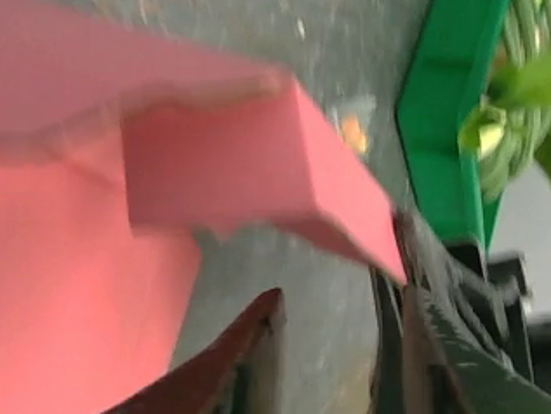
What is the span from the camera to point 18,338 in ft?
0.646

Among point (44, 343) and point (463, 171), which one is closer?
point (44, 343)

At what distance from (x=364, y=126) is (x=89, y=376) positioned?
24.4 cm

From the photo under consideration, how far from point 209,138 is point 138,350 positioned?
0.157 meters

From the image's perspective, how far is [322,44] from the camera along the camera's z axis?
1.177ft

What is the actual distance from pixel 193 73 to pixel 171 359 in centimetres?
18.5

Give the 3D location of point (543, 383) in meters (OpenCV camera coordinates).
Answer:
(0.102, 0.068, 0.250)

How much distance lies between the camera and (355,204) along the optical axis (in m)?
0.137

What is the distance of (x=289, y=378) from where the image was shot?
39.2cm

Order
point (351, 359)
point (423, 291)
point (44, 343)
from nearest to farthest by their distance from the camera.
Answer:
point (423, 291) → point (44, 343) → point (351, 359)

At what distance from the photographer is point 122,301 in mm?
238

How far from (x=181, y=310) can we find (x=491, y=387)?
0.644 feet

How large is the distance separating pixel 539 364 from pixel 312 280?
16.7 cm

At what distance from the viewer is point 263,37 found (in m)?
0.300

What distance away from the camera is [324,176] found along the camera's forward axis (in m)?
0.118

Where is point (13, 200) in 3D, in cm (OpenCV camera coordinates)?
(-6.8, -0.2, 18.8)

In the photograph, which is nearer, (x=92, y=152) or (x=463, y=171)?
(x=92, y=152)

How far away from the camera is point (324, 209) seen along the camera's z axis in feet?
0.370

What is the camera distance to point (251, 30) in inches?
11.39

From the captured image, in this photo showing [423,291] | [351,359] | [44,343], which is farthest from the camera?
[351,359]

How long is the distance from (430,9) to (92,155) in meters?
0.393

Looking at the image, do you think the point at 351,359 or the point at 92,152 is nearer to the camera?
the point at 92,152

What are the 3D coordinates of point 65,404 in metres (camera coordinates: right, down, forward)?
(-0.066, 0.062, 0.221)
